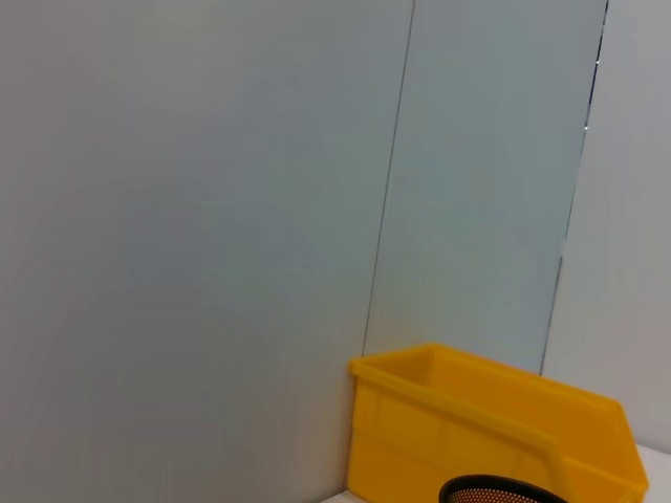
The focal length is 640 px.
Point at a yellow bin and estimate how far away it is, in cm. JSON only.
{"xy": [444, 413], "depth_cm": 49.0}
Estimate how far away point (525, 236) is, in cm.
76.3
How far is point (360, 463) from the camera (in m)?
0.55
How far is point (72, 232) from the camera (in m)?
0.34
